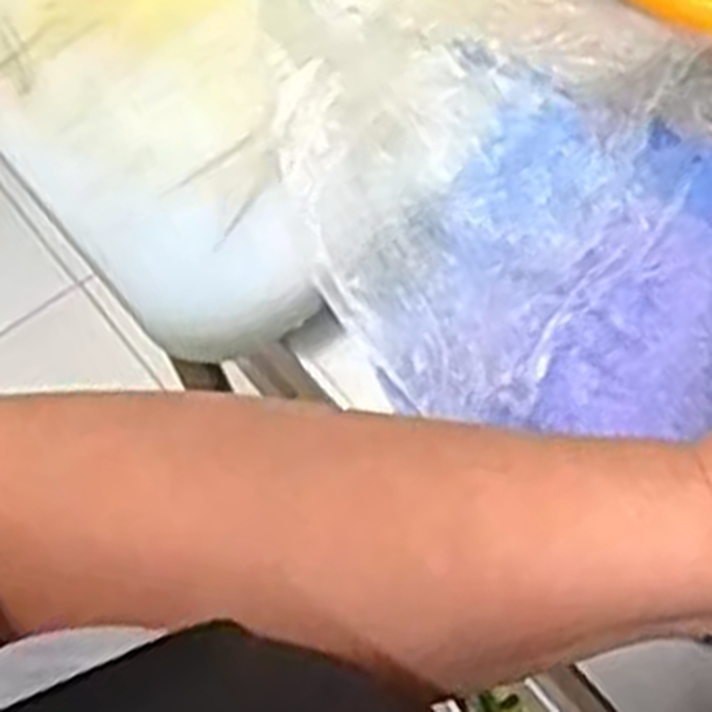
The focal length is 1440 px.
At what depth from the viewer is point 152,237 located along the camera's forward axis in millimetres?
559

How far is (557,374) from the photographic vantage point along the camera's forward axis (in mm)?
488

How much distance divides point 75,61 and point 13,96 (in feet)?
0.100

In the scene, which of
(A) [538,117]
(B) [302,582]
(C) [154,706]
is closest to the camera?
(C) [154,706]

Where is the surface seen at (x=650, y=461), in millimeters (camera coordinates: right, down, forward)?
(73, 26, 355)

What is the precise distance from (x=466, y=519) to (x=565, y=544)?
2.4cm

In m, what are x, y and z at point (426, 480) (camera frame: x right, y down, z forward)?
(0.017, 0.029, 0.343)

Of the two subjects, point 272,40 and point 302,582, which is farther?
point 272,40

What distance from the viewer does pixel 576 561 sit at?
1.109ft

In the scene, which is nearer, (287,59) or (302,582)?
(302,582)

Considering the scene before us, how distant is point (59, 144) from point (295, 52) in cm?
10.4

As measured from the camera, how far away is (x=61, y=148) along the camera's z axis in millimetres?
593

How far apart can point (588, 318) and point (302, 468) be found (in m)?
0.183

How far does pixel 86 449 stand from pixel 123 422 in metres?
0.011

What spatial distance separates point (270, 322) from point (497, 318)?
3.83 inches

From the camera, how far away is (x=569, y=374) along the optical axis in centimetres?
48.8

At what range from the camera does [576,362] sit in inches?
19.28

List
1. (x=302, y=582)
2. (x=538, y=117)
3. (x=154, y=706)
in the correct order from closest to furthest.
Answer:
(x=154, y=706), (x=302, y=582), (x=538, y=117)

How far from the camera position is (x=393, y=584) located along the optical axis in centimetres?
33.7

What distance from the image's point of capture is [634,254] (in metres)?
0.513

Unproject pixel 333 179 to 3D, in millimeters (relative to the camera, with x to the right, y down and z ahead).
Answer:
(-9, -66, 535)

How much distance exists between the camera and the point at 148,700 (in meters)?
0.232

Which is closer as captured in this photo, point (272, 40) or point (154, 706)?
point (154, 706)
